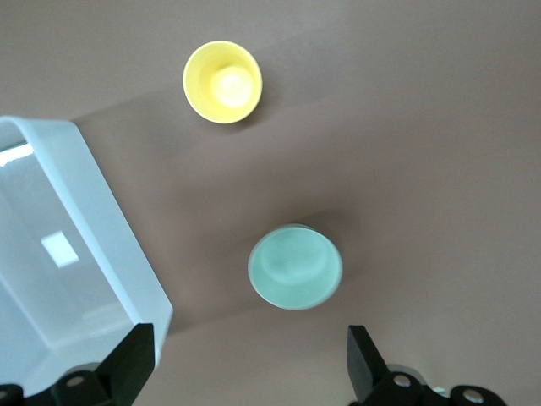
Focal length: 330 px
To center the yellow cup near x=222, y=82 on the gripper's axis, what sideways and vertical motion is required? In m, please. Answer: 0.051 m left, then 0.191 m up
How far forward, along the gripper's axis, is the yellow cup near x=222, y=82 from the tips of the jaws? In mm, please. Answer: 249 mm
